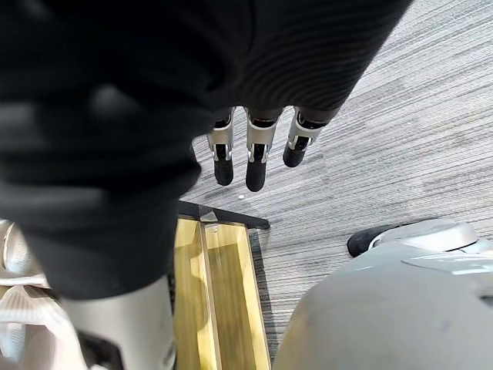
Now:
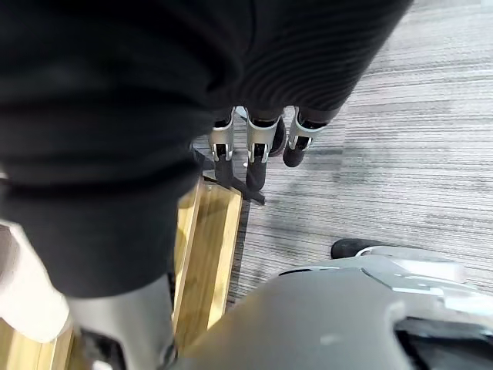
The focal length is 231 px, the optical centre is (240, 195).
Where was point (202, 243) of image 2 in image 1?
[223, 283]
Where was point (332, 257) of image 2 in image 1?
[351, 254]
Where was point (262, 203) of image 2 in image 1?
[267, 227]
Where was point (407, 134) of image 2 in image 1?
[374, 120]
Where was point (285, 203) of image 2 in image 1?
[288, 218]
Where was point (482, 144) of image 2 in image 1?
[445, 104]
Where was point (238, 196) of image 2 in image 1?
[242, 227]
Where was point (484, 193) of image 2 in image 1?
[467, 146]
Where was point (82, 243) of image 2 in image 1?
on the gripper
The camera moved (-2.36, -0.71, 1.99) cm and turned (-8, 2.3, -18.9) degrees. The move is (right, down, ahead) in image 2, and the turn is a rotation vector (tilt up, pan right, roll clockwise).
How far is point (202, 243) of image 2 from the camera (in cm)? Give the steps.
In image 1: (223, 283)
Lens distortion: small
Corrected for the turn = (223, 283) rotated by (8, -2.3, 18.9) degrees = (193, 237)
Shift in x = 193 − 202 = -9 px, too small to triangulate
Depth by eye ≈ 52.3 cm
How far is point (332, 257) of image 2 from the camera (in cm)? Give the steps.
In image 1: (351, 254)
Lens distortion: small
Corrected for the turn = (351, 254) rotated by (8, -2.3, 18.9) degrees = (318, 250)
Shift in x = 318 − 332 = -14 px
Pixels from centre = 318 − 240 = 78 px
Depth = (focal length × move right − pixels from centre × move ahead) / shift = (231 × (-2.36) − 78 × 1.99) / (-14) = (-545.16 − 155.22) / (-14) = -700.38 / (-14) = 50.0 cm
